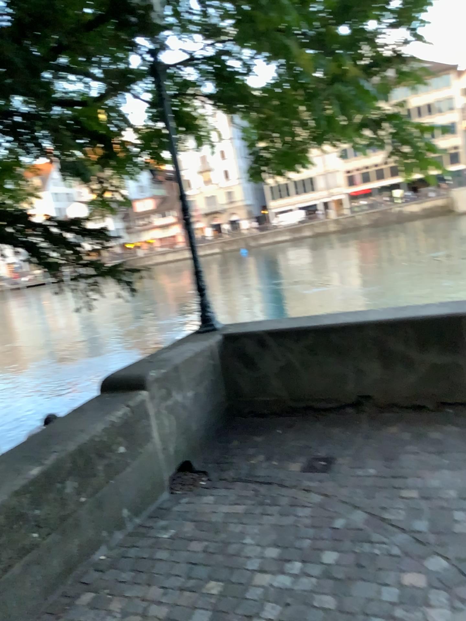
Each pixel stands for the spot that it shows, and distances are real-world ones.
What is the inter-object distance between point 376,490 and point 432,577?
0.79 meters

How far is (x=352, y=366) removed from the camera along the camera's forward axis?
4043 millimetres

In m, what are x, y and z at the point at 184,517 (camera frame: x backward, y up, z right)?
(-3.09, -1.29, -0.29)

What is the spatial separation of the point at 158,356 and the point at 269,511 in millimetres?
1475

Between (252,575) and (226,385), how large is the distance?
2.22m

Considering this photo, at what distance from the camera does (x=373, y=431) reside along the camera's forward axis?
3695 millimetres

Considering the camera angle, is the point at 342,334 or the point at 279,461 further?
the point at 342,334

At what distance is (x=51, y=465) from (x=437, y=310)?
9.17 feet

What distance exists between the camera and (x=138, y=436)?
3256 mm

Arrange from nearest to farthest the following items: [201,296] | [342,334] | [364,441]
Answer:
[364,441] < [342,334] < [201,296]

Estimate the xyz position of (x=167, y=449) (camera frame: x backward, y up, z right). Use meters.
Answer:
(-3.57, -1.01, -0.45)

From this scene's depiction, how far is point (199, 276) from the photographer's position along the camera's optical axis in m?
4.71

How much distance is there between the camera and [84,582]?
2.56 m

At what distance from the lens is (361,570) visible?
228 cm

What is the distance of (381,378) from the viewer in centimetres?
397

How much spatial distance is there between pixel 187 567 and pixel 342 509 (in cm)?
89

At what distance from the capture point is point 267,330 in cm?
436

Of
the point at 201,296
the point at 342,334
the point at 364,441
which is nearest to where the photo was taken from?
the point at 364,441

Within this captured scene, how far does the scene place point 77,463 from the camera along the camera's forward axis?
9.02 ft

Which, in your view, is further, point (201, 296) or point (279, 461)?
point (201, 296)

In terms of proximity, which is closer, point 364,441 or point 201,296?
point 364,441

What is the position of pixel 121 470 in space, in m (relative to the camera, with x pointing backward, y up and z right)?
(-3.08, -1.00, -0.66)

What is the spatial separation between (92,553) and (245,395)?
80.1 inches
